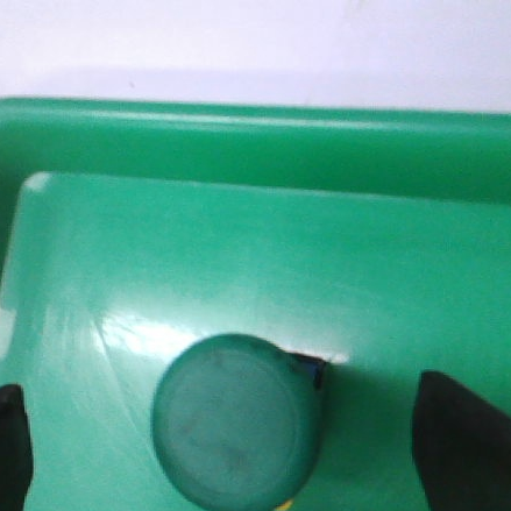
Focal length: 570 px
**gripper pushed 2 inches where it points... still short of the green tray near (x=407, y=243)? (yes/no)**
Yes.

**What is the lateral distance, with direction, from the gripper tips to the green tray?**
Right: 2.4 inches.

